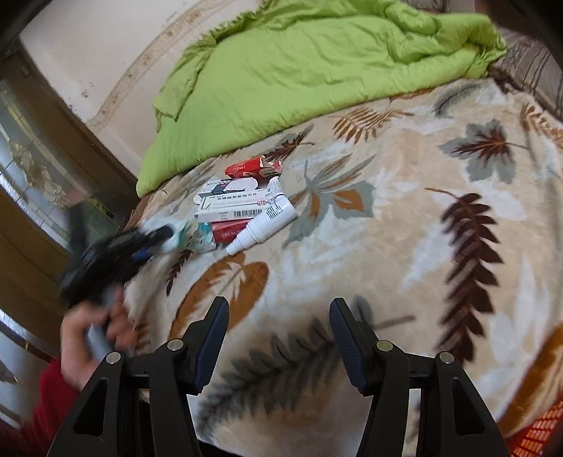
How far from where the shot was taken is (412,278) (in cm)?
15.1

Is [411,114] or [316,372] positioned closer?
[316,372]

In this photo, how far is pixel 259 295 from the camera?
219mm

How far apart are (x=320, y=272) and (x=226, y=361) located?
0.13m

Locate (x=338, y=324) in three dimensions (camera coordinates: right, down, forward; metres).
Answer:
(0.028, 0.047, 0.100)

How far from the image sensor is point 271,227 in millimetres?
264

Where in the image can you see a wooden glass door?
(33, 168)

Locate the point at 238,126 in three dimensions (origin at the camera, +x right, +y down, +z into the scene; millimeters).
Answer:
(-106, -259, 510)

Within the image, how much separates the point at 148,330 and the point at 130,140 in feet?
3.87

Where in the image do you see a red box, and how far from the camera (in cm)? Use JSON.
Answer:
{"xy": [230, 231], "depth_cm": 28.6}

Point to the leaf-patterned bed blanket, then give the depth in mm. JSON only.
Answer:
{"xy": [391, 211], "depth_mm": 203}

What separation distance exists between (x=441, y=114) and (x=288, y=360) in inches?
16.39

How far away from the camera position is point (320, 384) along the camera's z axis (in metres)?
0.14

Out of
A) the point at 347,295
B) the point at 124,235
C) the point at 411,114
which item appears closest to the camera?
the point at 347,295

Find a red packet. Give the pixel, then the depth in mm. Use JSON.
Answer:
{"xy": [252, 168], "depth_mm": 328}

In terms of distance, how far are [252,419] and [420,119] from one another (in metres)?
0.45

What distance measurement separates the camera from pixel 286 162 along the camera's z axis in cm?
37.4

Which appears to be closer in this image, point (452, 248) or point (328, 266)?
point (452, 248)

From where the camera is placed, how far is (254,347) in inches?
7.11

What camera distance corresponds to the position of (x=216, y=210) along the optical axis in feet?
0.95

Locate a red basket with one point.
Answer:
[540,428]

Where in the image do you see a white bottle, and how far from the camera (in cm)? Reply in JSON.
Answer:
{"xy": [265, 226], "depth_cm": 26.3}

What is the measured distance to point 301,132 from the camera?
17.06 inches
